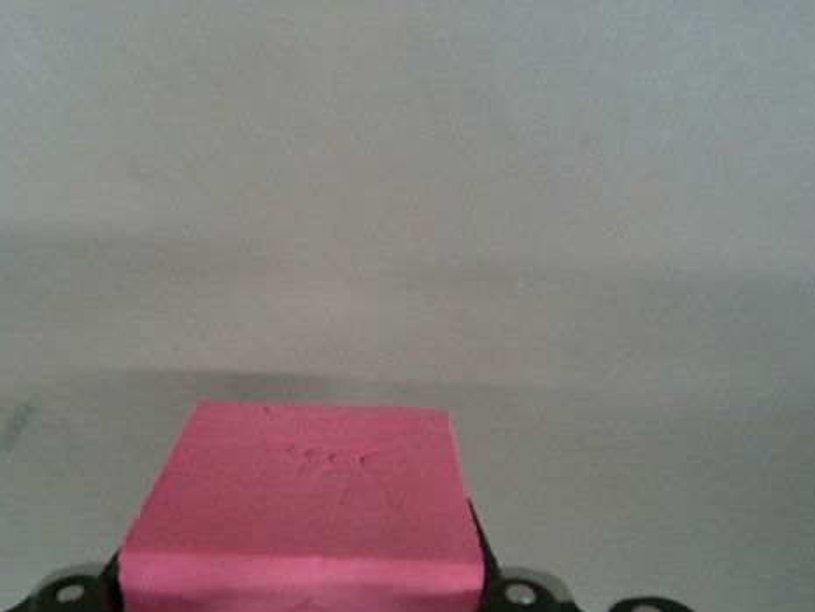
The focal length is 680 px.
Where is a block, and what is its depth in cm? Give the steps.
Location: (302, 558)
Opposite edges: (120, 558), (481, 558)
Span in the image = 481 - 120 = 361 px
True span ≈ 6.2 cm
Depth = focal length × true span / span in the image = 680 × 6.2 / 361 = 11.7 cm
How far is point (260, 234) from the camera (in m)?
0.22
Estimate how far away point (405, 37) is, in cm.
20.7
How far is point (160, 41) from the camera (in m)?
0.20
